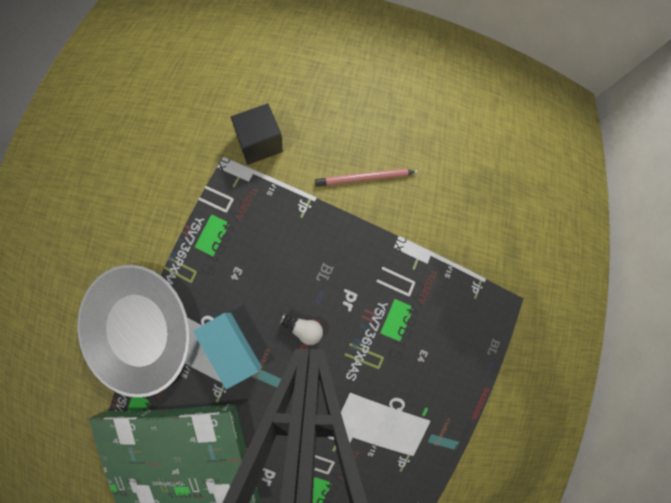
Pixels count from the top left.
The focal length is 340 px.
Q1. Give me the direct distance from the pen seen at (362, 177) to the box seen at (171, 454).
[A] 850 mm [B] 405 mm [C] 1784 mm
A1. [B] 405 mm

Q2. Depth estimate for the bulb seen at (303, 329), please.
[A] 597 mm [B] 360 mm
A2. [B] 360 mm

Q3. Looking at this photo, is the pen seen at (362, 177) or the box seen at (171, 454) farther from where the picture was taken?
[A] the box [B] the pen
A3. [B] the pen

Q4. Report the depth value at the plate seen at (133, 331).
[A] 1434 mm [B] 355 mm [C] 2883 mm [D] 714 mm
A4. [B] 355 mm

